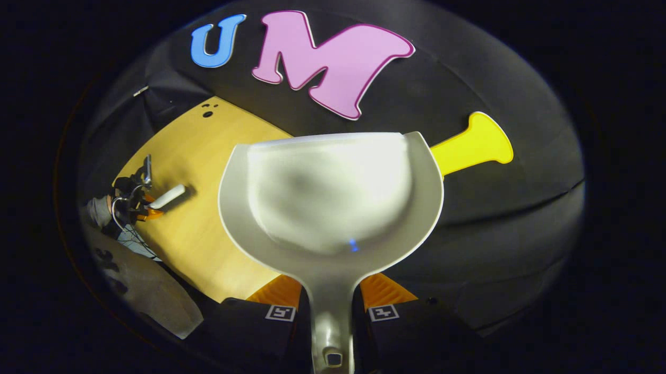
<question>Which has the larger distance to the camera, the desktop at (x=202, y=154) or the white dustpan at (x=331, y=197)?</question>
<answer>the desktop</answer>
<question>Which has the larger distance to the camera, the point at (x=344, y=234) or the point at (x=278, y=99)?</question>
<answer>the point at (x=278, y=99)</answer>
<question>Which has the larger distance to the camera, the point at (x=214, y=130) or the point at (x=412, y=165)?</question>
<answer>the point at (x=214, y=130)</answer>
<question>Which has the larger distance to the camera, the point at (x=193, y=240) or the point at (x=238, y=97)?</question>
<answer>the point at (x=238, y=97)</answer>
<question>what's the real distance the desktop at (x=202, y=154) to the white dustpan at (x=331, y=197)</question>
<answer>53.7cm</answer>
<question>Camera-to-point at (x=459, y=271) range?</question>
<answer>43.1cm</answer>
<question>So how far is the point at (x=238, y=97) from the point at (x=214, y=130)?</question>
<answer>17.6cm</answer>
<question>Distance between the point at (x=344, y=234) and the point at (x=459, y=271) please</question>
<answer>62.9cm</answer>
